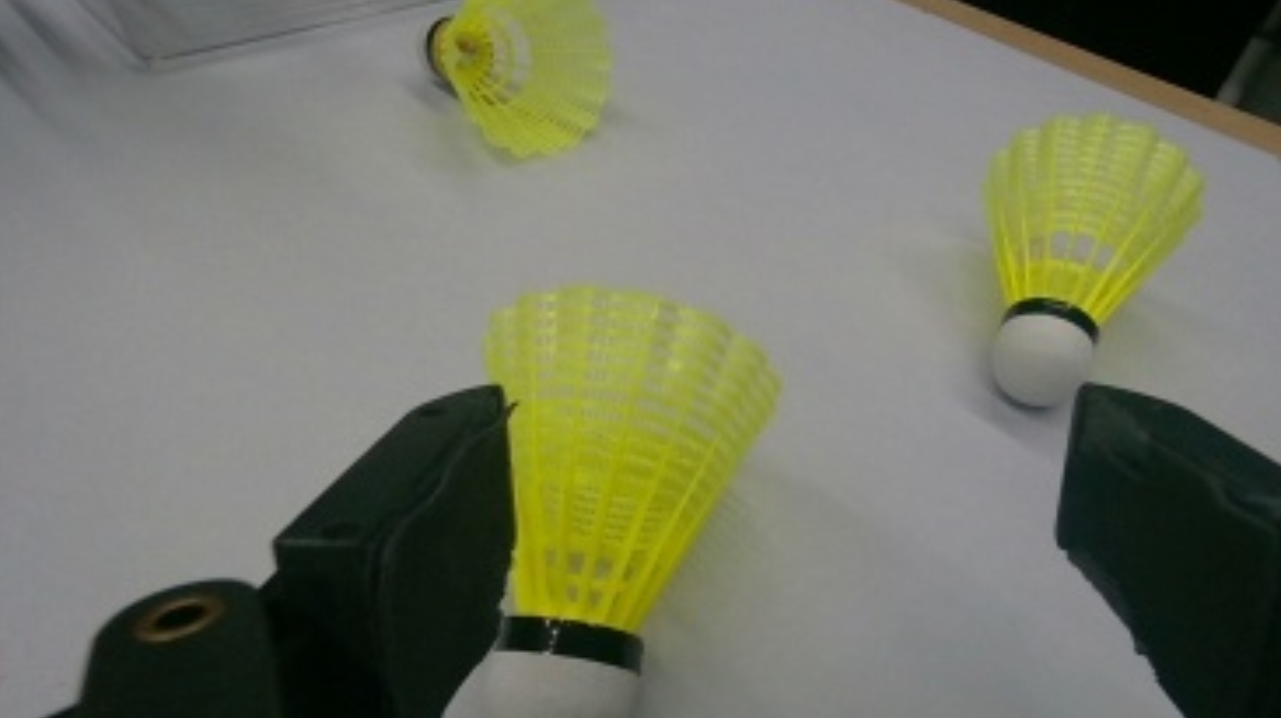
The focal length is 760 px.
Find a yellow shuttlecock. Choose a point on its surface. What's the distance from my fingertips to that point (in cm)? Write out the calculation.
Where the fingertips would meet: at (779, 422), depth ≈ 11.2 cm
Yellow shuttlecock: at (1093, 183), depth ≈ 21.6 cm
Forward = object depth - fingertip depth = 21.6 - 11.2 = 10.4 cm
Right of the fingertips ≈ 9.8 cm
Down from the fingertips ≈ -6.2 cm
Total distance = √(forward² + right² + down²) = √(10.4² + 9.8² + (-6.2)²) = 15.6 cm
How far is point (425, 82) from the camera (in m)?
0.318
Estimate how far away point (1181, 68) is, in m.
1.405
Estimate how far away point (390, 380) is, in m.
0.201
